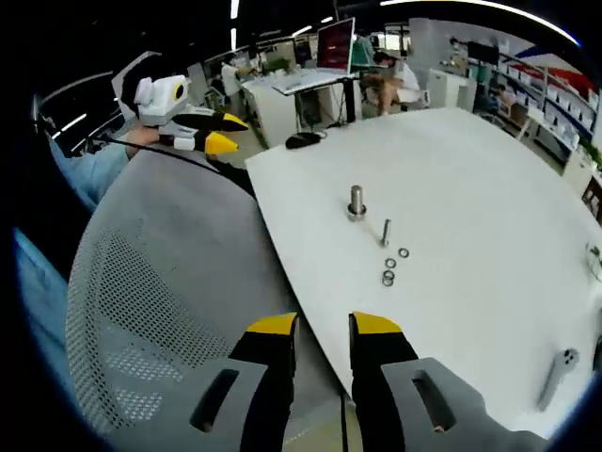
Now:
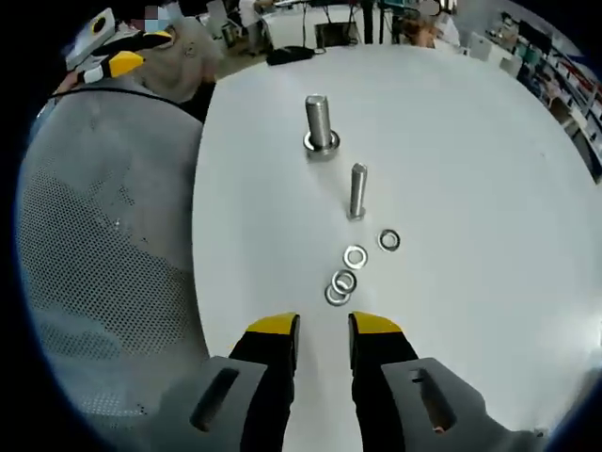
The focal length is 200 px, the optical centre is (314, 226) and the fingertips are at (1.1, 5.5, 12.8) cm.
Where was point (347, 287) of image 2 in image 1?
[384, 290]
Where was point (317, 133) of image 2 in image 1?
[355, 205]
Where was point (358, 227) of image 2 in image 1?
[386, 249]
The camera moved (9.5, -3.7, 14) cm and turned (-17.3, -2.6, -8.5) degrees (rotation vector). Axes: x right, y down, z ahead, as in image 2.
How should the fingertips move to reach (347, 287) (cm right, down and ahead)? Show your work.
In image 1: (384, 290)
Lens distortion: too large to triangulate
Estimated depth ~ 14.7 cm
Right of the camera ~ 2.6 cm
Down from the camera ~ 4.6 cm
From the fingertips = (right, down, depth) - fingertips = (2.6, 4.6, 14.7) - (1.1, 5.5, 12.8) = (1.5, -0.9, 1.9) cm
Between the fingers? no
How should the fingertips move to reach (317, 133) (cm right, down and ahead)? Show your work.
In image 1: (355, 205)
Lens distortion: small
Corrected for the turn = (355, 205) rotated by (17.3, 2.6, 8.5) degrees = (376, 147)
Disparity in x = 376 - 317 = 59 px
Pixels from centre = 376 - 314 = 62 px
Depth = (focal length * move right - pixels from centre * move ahead) / disparity = (200 * 9.5 - 62 * 14) / 59 = (1900 - 868) / 59 = 1032 / 59 = 17.5 cm
Right of the camera ~ 0.3 cm
Down from the camera ~ -8.9 cm
From the fingertips = (right, down, depth) - fingertips = (0.3, -8.9, 17.5) - (1.1, 5.5, 12.8) = (-0.8, -14.4, 4.7) cm
Between the fingers? no
